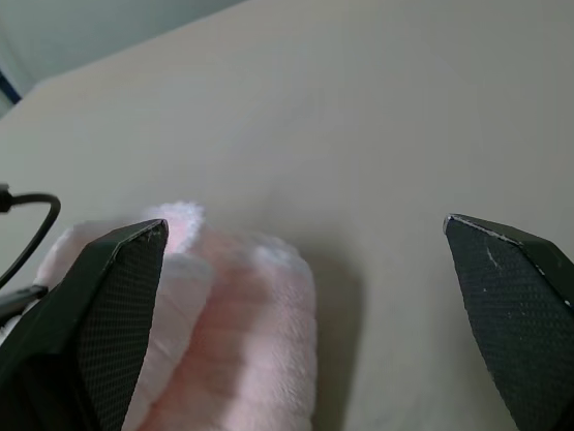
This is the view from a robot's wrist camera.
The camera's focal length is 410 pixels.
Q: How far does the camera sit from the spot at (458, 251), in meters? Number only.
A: 0.099
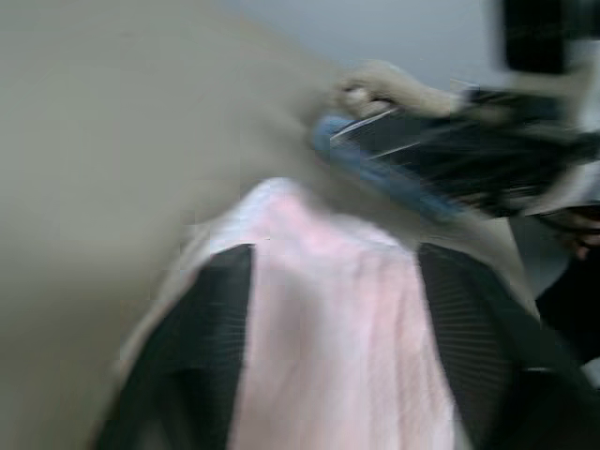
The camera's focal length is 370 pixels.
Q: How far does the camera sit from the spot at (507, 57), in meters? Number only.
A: 0.172
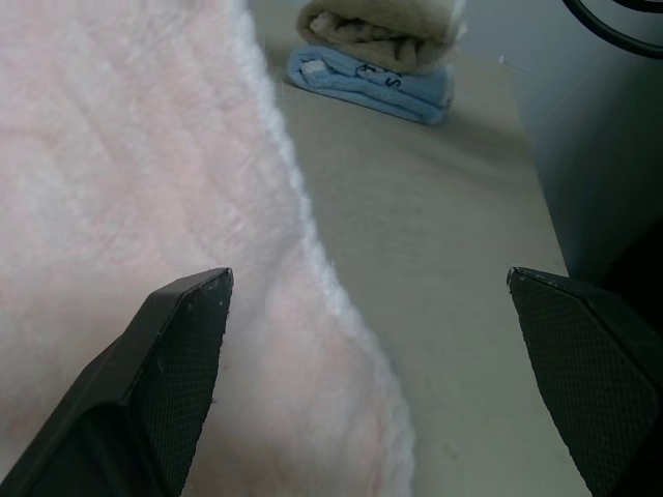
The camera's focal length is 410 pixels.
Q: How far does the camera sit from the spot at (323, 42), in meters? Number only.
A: 0.388
